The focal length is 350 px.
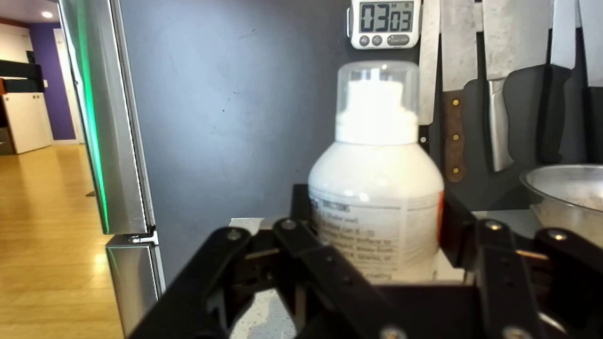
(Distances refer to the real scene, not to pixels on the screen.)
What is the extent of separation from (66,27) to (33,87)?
26.4 cm

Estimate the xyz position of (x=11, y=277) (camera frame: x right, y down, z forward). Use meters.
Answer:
(-1.640, 0.595, 1.933)

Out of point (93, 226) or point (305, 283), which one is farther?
point (93, 226)

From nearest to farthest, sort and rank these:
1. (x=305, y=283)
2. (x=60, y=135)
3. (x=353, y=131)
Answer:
1. (x=305, y=283)
2. (x=353, y=131)
3. (x=60, y=135)

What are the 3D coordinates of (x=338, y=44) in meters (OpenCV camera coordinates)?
(0.041, -0.156, 0.423)

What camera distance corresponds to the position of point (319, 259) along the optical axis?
97 mm

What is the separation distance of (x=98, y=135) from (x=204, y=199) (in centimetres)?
16.6

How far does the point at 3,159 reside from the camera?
4.83m

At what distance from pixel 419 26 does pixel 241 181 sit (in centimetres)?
29.5

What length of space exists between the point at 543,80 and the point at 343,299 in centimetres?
47.4

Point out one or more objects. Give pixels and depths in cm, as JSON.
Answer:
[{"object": "bottle", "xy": [377, 179], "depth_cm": 12.4}]

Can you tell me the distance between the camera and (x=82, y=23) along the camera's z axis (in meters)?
0.42

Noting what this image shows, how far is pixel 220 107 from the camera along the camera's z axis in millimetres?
448

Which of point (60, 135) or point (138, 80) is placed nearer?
point (138, 80)

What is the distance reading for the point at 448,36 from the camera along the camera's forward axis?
1.359ft

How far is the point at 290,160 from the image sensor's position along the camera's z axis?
1.528 ft

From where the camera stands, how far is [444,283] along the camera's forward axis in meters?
0.10

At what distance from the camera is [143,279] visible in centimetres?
53.2
